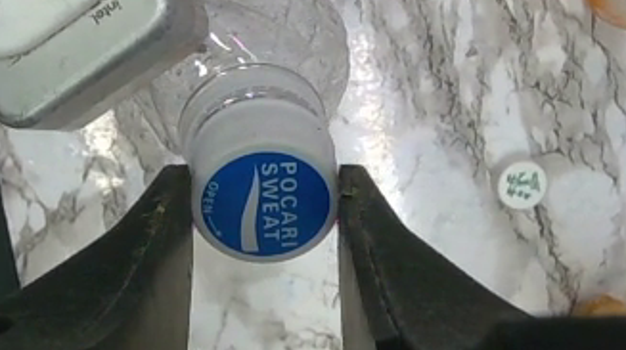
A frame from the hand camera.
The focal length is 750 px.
Moving the blue cap at (265, 194) over to the white cap at (519, 182) requires a horizontal shift in the frame to the right.
the depth move for the white cap at (519, 182) to reach the blue cap at (265, 194), relative to the camera, is closer
